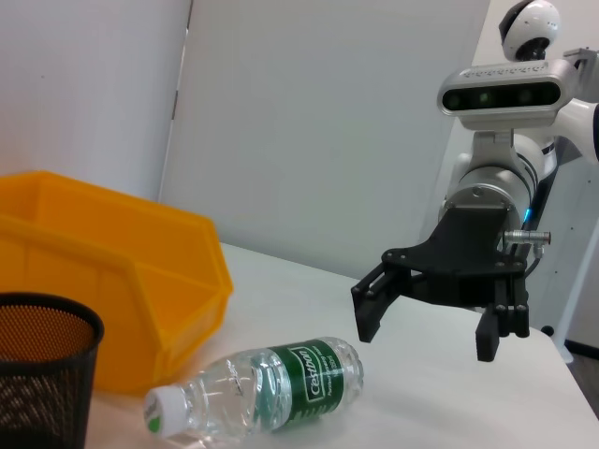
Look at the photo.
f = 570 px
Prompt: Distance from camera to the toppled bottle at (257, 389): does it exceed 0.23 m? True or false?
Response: True.

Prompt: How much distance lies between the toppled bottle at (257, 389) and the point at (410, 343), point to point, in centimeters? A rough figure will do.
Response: 30 cm.

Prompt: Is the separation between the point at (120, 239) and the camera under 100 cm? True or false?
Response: True.

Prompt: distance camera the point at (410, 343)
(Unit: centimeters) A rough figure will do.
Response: 66 cm.

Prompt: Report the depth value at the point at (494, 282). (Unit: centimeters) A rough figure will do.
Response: 37 cm.

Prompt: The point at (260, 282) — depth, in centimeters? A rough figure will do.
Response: 74 cm.

